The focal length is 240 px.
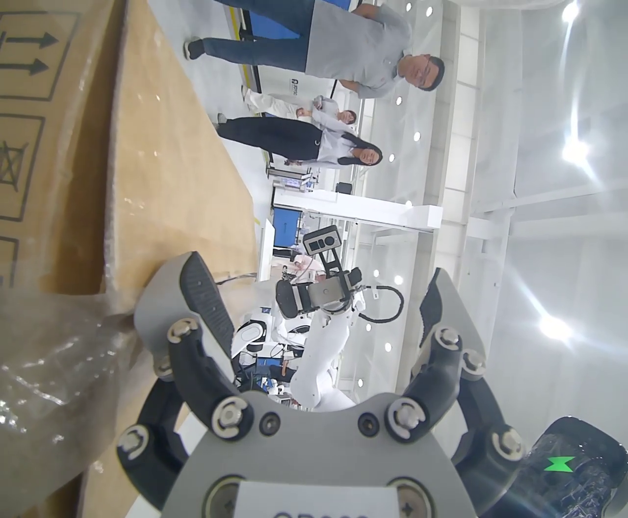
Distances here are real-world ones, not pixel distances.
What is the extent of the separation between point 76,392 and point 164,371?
29 millimetres

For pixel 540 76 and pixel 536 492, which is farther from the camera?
pixel 540 76

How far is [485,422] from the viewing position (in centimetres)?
6.5

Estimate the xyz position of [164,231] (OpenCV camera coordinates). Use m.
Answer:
(-0.075, -0.013, 0.110)

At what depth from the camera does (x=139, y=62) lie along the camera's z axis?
0.267 ft

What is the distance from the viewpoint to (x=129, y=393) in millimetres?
92

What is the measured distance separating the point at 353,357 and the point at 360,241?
309.7 cm

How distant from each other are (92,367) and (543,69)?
5.945m

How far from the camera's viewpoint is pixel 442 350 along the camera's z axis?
0.077 meters

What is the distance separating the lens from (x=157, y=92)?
96 millimetres

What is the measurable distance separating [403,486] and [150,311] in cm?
9.1

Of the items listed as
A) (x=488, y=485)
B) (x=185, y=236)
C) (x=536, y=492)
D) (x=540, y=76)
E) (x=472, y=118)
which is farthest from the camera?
(x=472, y=118)

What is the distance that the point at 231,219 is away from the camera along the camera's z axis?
0.746 feet

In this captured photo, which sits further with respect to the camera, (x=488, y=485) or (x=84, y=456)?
(x=84, y=456)

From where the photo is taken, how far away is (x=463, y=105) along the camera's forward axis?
451.3cm

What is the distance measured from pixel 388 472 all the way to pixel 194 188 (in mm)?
160

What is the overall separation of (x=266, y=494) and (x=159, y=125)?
0.138 metres

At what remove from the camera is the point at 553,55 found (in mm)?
3229

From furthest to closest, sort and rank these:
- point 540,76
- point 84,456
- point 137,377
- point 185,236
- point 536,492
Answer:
point 540,76
point 536,492
point 185,236
point 137,377
point 84,456

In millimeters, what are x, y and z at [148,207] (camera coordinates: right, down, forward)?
(-74, -22, 97)

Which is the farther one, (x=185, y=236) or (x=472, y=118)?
(x=472, y=118)

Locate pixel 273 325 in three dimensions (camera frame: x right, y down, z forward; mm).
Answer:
(-377, 534, 1860)

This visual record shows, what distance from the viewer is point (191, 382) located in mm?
68
